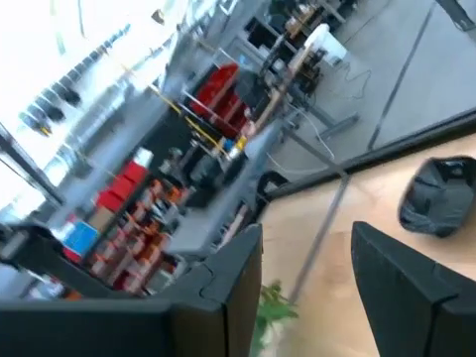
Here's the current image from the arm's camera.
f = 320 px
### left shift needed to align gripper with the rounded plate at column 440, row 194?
no

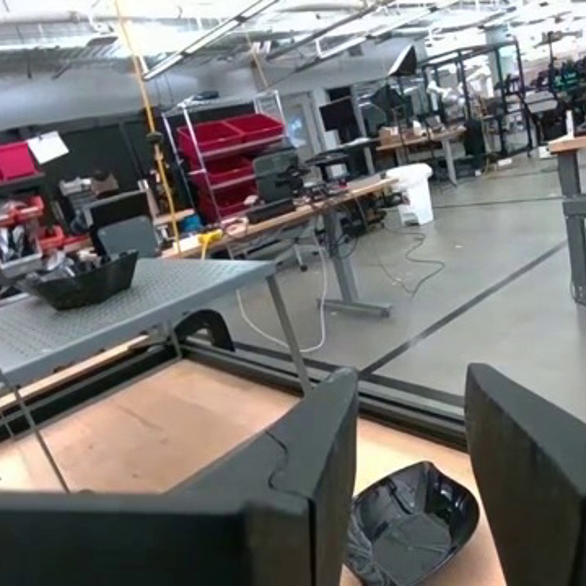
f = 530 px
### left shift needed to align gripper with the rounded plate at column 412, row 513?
no

